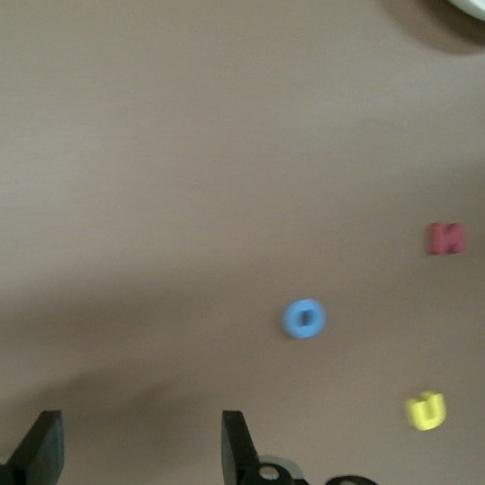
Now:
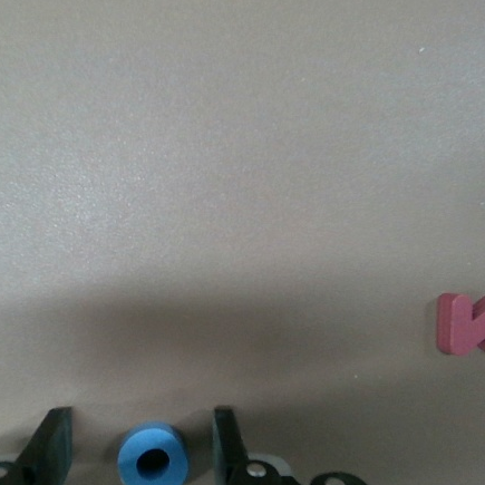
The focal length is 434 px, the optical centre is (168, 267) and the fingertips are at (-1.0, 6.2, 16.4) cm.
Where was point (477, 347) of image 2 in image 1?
[447, 250]
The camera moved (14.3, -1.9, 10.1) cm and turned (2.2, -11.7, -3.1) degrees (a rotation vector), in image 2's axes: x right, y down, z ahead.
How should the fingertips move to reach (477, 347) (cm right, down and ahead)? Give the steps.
Same point in image 1: (447, 250)
Lens distortion: small
Corrected for the turn = (447, 250) rotated by (-2.2, 11.7, 3.1) degrees = (594, 286)
Parallax in x = 594 - 477 = 117 px
Pixels from centre = 594 - 168 = 426 px
Depth = (focal length * move right - pixels from centre * move ahead) / parallax = (434 * 14.3 - 426 * 10.1) / 117 = (6206.2 - 4302.6) / 117 = 1903.6 / 117 = 16.3 cm
Right of the camera ~ 11.8 cm
Down from the camera ~ 3.0 cm
Offset = (right, down, depth) - fingertips = (11.8, 3.0, 16.3) - (-1.0, 6.2, 16.4) = (12.8, -3.2, -0.1) cm
Would the fingertips close on that exact spot? no
